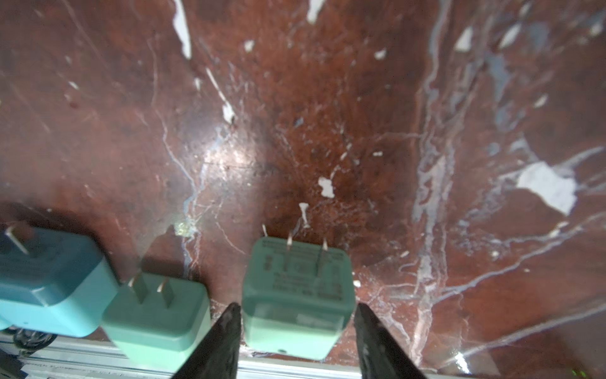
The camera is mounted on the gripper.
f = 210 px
**Question:** To wedge a folded napkin into the gap between the teal plug @ <49, 279> and the green plug @ <297, 288>, which side of the teal plug @ <49, 279> should it go against, from the camera's view: right or left?
**Answer:** Right.

**Question:** To crop away whatever lies beyond the green plug @ <297, 288>, on the side opposite the teal plug @ <49, 279>, which edge of the image would you trim, left or right?
**Answer:** Right.

